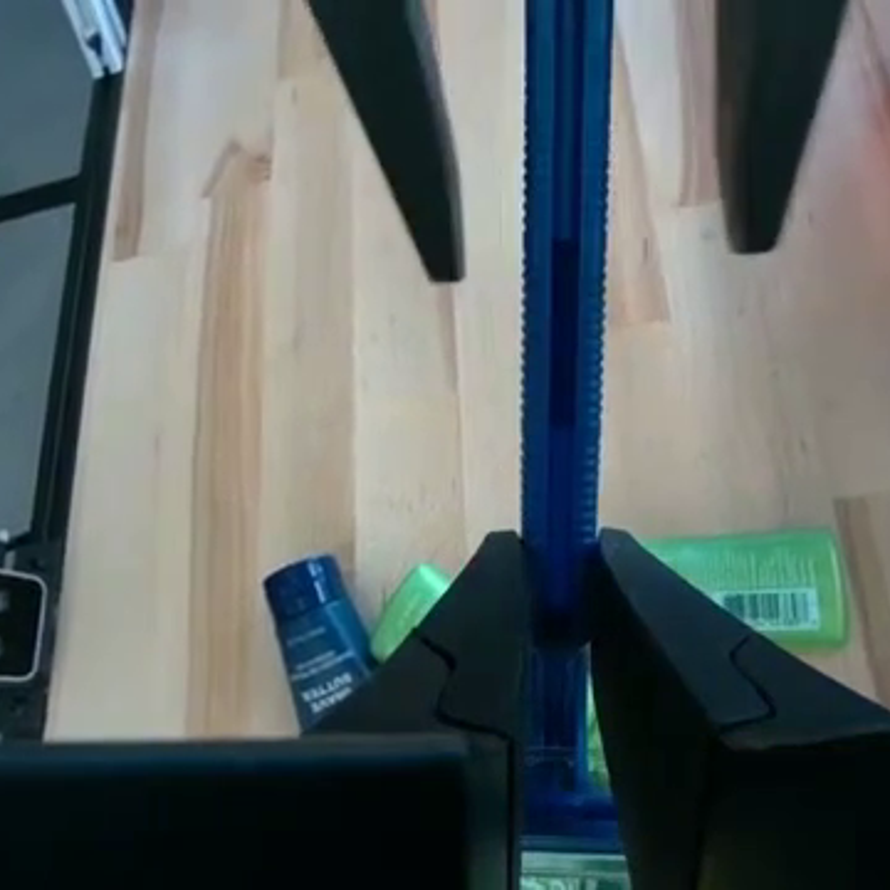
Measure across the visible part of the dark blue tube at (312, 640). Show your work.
Physical span ≈ 3.1 cm
Edge pixels: (279, 649), (365, 627)
Span in the image = √((365 - 279)² + (649 - 627)²) = 89 px
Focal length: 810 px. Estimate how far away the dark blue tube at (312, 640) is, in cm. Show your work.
Depth = focal length · physical span / span in the image = 810 · 3.1 / 89 = 28.2 cm
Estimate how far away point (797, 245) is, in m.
0.309
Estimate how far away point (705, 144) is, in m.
0.335
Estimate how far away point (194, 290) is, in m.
0.385
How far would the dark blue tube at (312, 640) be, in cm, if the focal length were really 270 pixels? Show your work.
Depth = focal length · physical span / span in the image = 270 · 3.1 / 89 = 9.4 cm
